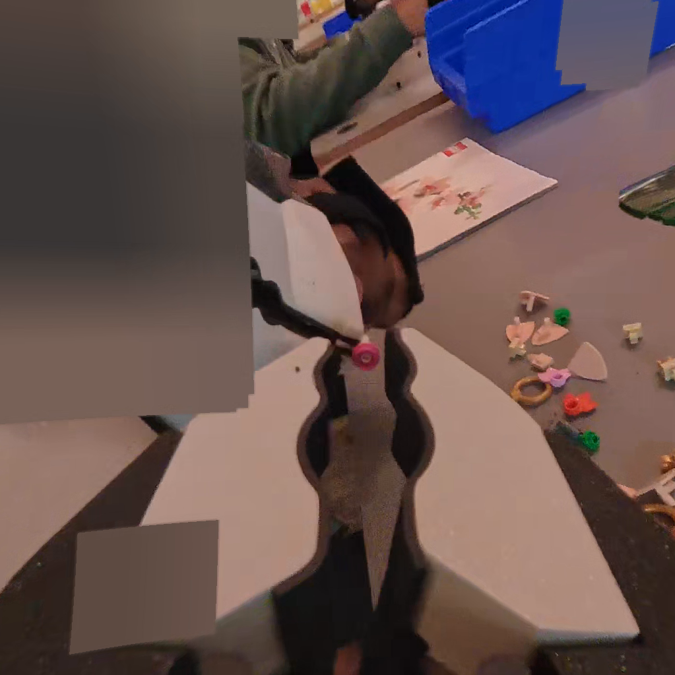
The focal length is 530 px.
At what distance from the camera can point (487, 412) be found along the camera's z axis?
0.314 ft

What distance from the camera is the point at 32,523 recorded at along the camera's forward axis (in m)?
0.19

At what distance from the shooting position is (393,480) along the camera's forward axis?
10.10 inches

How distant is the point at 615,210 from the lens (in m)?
0.35

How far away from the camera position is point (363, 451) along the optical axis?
0.28 metres

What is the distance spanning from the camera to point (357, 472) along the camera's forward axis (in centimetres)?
27.2

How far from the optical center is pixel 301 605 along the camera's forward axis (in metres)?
0.07

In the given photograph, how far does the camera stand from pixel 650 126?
0.42 meters

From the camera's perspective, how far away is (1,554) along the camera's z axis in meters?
0.17
